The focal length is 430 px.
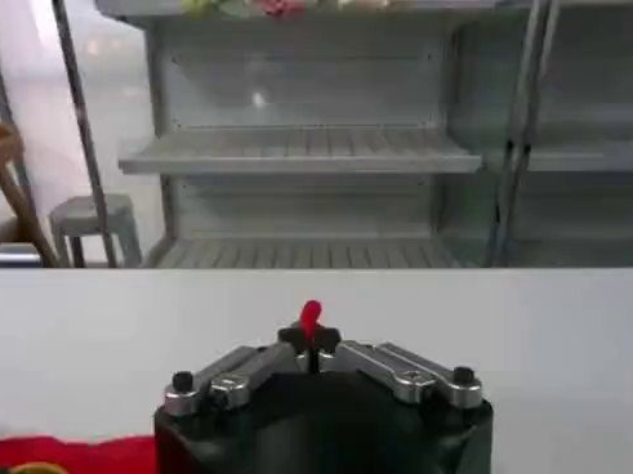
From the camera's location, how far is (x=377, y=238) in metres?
1.48

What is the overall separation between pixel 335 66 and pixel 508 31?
0.51 metres

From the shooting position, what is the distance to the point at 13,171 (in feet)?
5.47

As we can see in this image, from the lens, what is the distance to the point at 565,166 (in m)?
1.04

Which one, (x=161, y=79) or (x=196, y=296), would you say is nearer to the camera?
(x=196, y=296)

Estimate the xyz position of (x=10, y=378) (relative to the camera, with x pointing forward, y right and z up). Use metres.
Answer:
(0.264, -0.198, -0.091)

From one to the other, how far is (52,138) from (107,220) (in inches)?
35.13

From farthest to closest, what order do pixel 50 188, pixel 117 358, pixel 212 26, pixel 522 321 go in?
pixel 50 188, pixel 212 26, pixel 522 321, pixel 117 358

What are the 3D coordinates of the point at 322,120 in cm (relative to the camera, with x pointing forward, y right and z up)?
(137.0, 1.9, 37.1)

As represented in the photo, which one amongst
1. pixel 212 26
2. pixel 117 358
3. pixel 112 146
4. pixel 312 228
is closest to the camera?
pixel 117 358

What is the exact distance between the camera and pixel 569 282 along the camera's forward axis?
1.244 feet

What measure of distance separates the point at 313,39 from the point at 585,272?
1106 millimetres

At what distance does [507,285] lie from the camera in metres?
0.38

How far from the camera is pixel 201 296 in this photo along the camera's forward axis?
35.6 cm

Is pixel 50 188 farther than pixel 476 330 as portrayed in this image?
Yes

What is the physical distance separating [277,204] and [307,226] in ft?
0.41

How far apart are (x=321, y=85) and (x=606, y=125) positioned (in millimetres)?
807

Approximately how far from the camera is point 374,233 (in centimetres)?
147.7

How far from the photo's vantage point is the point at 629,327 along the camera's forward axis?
1.050ft

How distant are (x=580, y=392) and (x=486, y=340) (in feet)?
0.21

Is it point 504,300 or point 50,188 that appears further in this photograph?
point 50,188

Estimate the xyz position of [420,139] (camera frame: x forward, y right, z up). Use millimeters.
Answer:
(1238, 297, 277)

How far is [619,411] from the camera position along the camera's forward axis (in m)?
0.25
